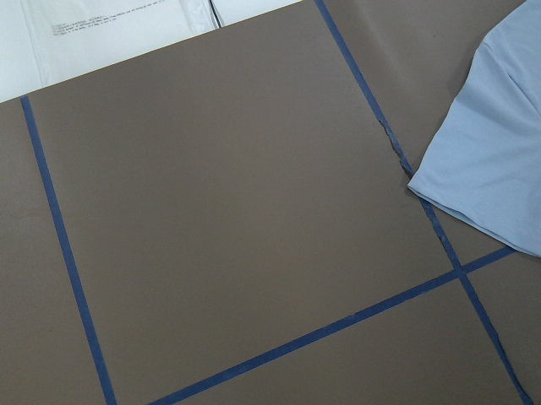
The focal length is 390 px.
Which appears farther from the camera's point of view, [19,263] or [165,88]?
[165,88]

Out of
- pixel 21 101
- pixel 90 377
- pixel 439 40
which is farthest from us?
pixel 439 40

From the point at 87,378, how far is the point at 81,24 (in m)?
0.54

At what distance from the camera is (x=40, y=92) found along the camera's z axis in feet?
1.60

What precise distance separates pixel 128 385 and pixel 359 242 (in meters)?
0.29

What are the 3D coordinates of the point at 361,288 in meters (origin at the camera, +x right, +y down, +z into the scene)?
(0.101, 0.094, 0.437)

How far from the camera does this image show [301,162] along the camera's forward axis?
1.550 ft

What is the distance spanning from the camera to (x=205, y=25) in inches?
25.15

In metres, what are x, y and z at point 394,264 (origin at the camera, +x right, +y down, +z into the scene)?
(0.139, 0.068, 0.445)

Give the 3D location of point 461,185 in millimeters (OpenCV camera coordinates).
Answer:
(227, -23, 468)

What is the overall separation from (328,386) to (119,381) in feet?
0.71

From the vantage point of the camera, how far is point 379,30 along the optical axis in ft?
1.71

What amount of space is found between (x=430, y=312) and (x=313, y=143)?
9.23 inches

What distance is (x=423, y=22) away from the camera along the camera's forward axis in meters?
0.53

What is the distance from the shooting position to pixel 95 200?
1.494ft

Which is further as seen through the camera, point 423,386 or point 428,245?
point 428,245

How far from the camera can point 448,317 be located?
43.1 centimetres

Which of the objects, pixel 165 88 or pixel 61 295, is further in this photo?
pixel 165 88

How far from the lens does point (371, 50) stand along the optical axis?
512mm

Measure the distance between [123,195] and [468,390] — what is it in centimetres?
43.5

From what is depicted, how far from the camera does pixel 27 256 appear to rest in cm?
43.9

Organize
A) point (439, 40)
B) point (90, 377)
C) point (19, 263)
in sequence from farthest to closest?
1. point (439, 40)
2. point (19, 263)
3. point (90, 377)

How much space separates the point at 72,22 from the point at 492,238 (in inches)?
27.29
